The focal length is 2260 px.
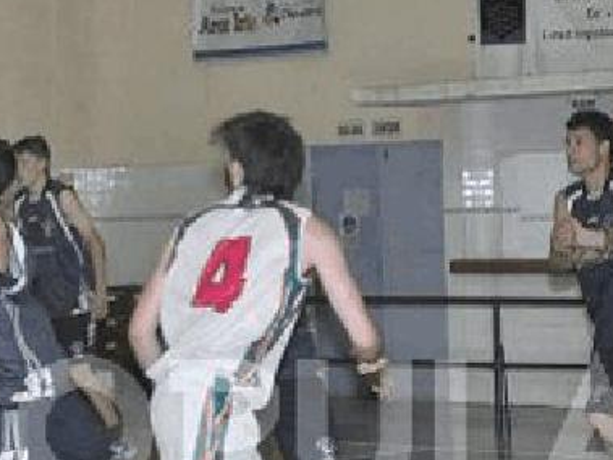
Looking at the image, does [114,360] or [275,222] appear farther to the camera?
[114,360]

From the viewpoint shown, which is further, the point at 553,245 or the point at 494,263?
the point at 494,263

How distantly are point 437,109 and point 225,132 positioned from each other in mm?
12501

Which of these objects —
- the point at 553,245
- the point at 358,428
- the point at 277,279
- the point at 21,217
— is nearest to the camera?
the point at 277,279

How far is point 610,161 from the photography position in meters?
12.2

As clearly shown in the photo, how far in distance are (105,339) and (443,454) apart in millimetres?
5146

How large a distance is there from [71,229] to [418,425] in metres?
4.16

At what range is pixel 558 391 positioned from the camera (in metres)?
19.8

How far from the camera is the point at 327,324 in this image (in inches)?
834

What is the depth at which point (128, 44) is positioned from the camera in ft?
76.3

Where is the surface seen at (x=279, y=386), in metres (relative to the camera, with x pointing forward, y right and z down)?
(10.25, -0.13, 0.71)

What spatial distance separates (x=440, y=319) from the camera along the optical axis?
20.8m

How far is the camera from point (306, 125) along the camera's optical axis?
2152 cm

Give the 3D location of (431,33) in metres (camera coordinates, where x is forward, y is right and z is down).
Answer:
(20.44, 1.13, -1.78)

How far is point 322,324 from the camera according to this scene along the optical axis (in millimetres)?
21208

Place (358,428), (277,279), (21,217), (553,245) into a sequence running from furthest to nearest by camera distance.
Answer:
(358,428), (21,217), (553,245), (277,279)

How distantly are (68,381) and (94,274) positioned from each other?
440 cm

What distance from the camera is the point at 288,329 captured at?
792 centimetres

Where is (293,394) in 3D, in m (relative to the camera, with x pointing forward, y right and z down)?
(11.28, -0.07, 0.82)

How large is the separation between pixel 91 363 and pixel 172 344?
981 centimetres

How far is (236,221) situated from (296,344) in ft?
12.5

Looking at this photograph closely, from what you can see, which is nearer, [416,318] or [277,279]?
[277,279]

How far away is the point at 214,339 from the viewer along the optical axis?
305 inches
